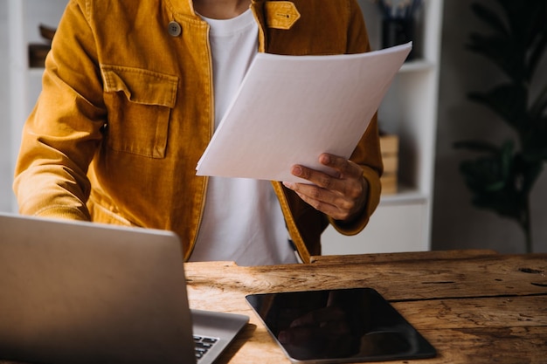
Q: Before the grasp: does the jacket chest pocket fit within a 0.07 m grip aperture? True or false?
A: false
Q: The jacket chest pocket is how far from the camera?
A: About 1.86 m.
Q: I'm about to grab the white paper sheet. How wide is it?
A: Somewhere near 0.19 m.
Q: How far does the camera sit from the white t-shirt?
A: It's roughly 1.92 m from the lens.
